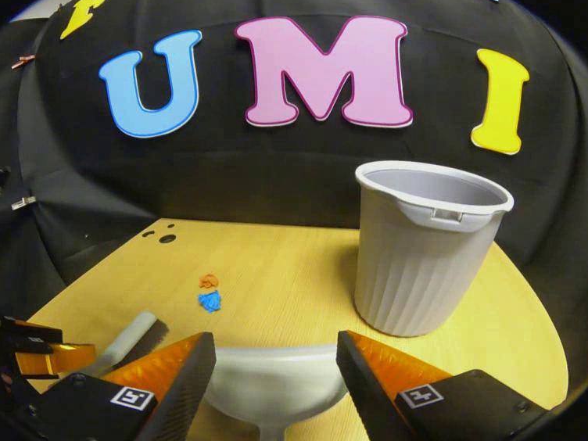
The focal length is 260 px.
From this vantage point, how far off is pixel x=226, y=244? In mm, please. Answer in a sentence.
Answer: The estimated depth of pixel x=226, y=244 from the camera is 589 millimeters.
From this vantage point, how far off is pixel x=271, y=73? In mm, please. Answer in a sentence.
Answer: The estimated depth of pixel x=271, y=73 from the camera is 432 millimeters.
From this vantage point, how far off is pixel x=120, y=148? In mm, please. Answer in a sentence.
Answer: The estimated depth of pixel x=120, y=148 from the camera is 544 millimeters.
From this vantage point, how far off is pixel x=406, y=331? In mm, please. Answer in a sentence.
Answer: The estimated depth of pixel x=406, y=331 from the camera is 310 millimeters.
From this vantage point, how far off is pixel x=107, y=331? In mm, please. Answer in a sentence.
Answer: The estimated depth of pixel x=107, y=331 from the camera is 299 millimeters.
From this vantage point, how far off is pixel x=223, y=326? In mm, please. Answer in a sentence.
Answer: The estimated depth of pixel x=223, y=326 from the camera is 352 millimeters.
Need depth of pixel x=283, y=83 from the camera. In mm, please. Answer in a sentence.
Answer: The z-distance from the camera to pixel x=283, y=83 is 442 millimeters.
